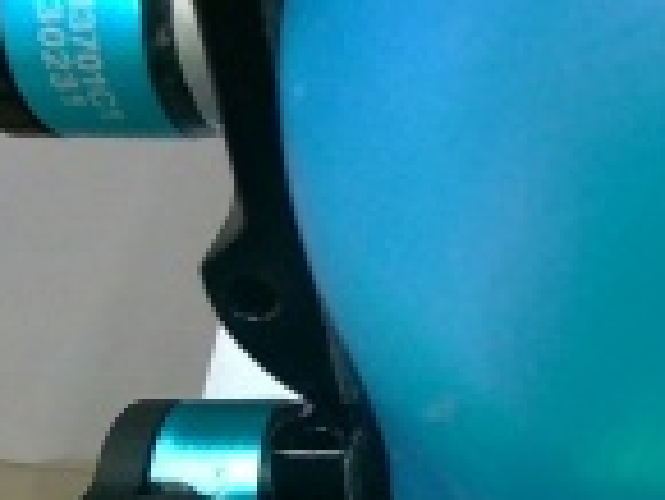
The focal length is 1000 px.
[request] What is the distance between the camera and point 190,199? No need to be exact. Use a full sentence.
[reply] In camera coordinates, point 190,199 has a depth of 150 cm.
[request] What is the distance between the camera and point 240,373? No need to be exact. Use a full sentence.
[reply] In camera coordinates, point 240,373 has a depth of 32 cm.
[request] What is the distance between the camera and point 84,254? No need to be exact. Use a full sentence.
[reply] In camera coordinates, point 84,254 has a depth of 145 cm.
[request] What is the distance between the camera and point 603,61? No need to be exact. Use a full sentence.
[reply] In camera coordinates, point 603,61 has a depth of 4 cm.
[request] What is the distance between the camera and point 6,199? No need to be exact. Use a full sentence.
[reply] In camera coordinates, point 6,199 has a depth of 155 cm.
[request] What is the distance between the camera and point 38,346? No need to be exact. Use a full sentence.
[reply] In camera coordinates, point 38,346 has a depth of 135 cm.
